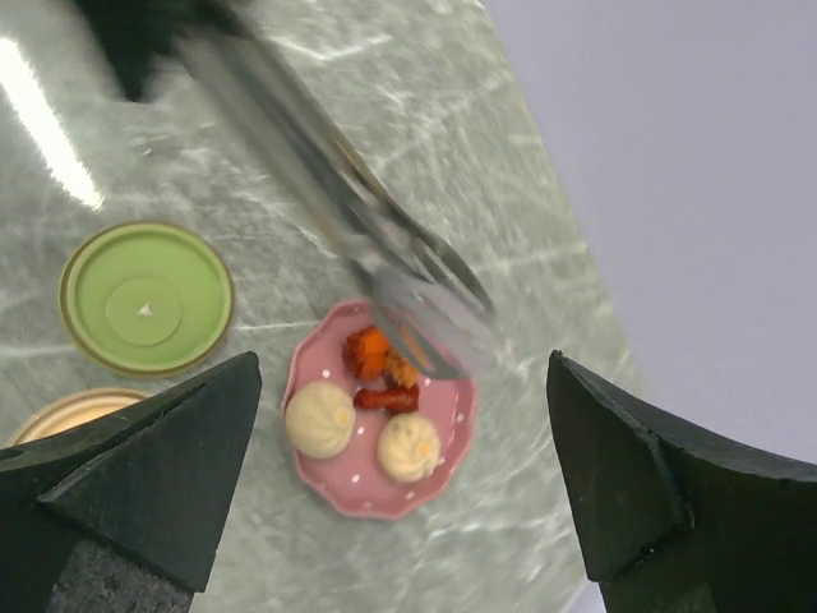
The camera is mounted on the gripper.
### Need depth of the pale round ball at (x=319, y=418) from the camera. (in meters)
It's about 0.375 meters away.

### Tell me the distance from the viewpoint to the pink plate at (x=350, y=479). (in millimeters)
I'd estimate 426 millimeters.

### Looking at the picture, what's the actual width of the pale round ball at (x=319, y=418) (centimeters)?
Best guess: 5.3 centimeters.

